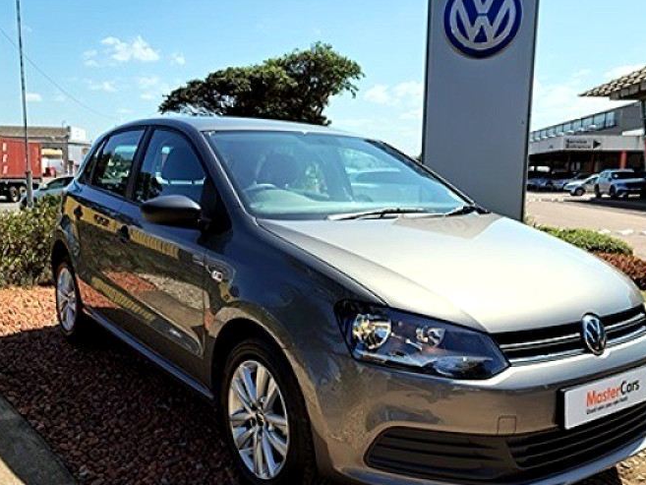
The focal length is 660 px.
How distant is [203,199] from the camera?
131 inches

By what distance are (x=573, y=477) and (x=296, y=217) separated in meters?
1.63

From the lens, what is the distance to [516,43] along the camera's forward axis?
797 centimetres

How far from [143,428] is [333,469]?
153 centimetres

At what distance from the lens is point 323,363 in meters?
2.39

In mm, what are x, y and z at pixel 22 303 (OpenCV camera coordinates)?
(-2918, 593, 6359)

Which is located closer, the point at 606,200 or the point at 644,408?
the point at 644,408

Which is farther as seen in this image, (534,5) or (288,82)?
(288,82)

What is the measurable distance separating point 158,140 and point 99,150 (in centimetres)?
115

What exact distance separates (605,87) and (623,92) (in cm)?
229

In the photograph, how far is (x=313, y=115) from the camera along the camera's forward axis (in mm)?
46148

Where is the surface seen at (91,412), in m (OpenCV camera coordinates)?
(-1.33, 0.98, 3.75)

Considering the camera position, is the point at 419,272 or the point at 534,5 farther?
the point at 534,5

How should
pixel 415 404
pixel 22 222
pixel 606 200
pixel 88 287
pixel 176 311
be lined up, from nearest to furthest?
pixel 415 404
pixel 176 311
pixel 88 287
pixel 22 222
pixel 606 200

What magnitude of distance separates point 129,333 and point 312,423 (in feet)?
6.37

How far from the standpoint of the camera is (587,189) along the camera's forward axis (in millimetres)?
42682

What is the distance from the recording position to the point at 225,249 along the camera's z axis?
301 cm

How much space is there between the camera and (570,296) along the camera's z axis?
103 inches

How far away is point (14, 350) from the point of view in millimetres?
4878

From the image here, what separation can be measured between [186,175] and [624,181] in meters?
38.1

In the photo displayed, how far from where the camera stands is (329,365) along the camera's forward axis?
93.2 inches

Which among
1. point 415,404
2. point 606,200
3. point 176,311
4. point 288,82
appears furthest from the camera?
point 288,82

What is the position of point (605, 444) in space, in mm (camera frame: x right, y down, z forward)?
(1129, 806, 2581)
